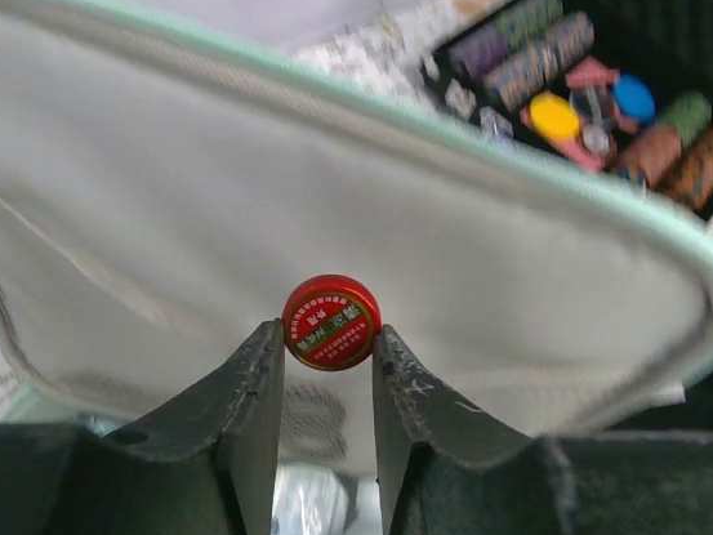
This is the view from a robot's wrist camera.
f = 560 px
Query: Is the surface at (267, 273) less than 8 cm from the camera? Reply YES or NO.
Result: NO
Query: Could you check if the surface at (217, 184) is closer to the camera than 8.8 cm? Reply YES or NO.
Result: NO
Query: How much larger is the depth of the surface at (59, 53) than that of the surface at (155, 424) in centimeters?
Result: 6.1
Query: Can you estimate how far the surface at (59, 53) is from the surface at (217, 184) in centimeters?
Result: 5.2
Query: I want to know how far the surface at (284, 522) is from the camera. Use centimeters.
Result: 34.0
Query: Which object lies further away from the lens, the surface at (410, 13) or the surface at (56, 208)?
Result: surface at (410, 13)
